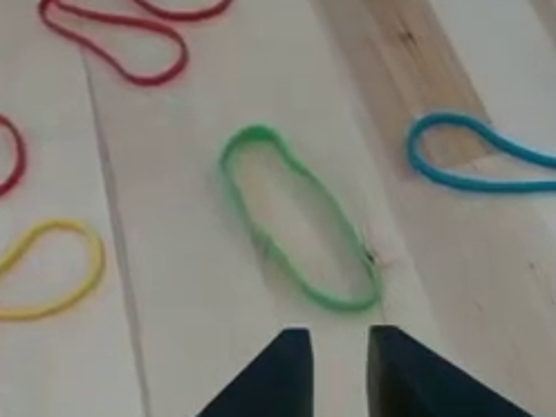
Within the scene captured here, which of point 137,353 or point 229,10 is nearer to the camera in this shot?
point 137,353

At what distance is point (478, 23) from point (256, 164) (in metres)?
0.10

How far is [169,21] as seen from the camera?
0.29 metres

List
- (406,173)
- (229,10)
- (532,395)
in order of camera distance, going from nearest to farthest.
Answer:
(532,395) < (406,173) < (229,10)

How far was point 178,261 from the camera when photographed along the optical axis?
0.23 meters

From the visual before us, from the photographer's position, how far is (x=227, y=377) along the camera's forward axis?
0.21m

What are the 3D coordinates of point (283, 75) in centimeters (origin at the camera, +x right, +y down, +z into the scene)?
(0.2, -4.9, 26.9)

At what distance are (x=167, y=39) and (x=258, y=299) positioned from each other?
0.12m

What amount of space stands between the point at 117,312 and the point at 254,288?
0.04 meters

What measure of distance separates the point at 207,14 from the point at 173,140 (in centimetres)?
5.9

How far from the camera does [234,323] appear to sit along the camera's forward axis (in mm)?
221

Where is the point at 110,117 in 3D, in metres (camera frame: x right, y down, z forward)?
(-0.061, -0.033, 0.266)

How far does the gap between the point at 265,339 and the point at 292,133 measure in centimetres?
7.6

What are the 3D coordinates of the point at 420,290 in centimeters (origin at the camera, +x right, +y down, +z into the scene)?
(4.3, 2.5, 22.1)

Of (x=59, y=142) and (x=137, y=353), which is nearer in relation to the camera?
(x=137, y=353)

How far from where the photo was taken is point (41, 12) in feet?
0.97

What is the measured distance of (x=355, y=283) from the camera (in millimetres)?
224

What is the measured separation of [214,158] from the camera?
25.3 centimetres

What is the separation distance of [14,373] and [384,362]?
0.16m

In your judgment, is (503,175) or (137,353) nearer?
(137,353)

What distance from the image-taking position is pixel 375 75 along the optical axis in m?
0.27

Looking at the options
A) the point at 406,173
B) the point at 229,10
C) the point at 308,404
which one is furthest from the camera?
the point at 229,10

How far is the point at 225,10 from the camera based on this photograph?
28.8 centimetres
